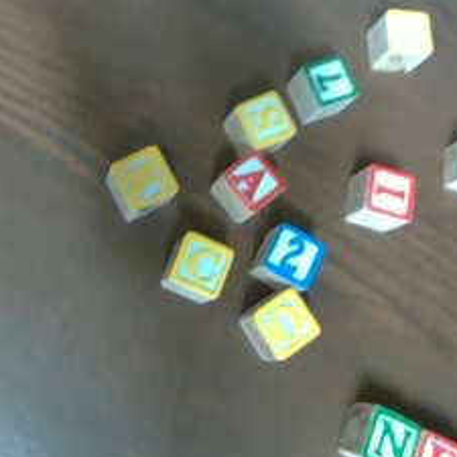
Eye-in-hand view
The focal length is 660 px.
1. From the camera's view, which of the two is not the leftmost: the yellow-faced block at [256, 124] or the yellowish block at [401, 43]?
the yellowish block
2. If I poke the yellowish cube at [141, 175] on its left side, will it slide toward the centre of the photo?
yes
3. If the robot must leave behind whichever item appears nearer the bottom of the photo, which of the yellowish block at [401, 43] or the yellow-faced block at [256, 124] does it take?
the yellowish block
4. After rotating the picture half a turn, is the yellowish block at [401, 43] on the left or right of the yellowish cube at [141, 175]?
left
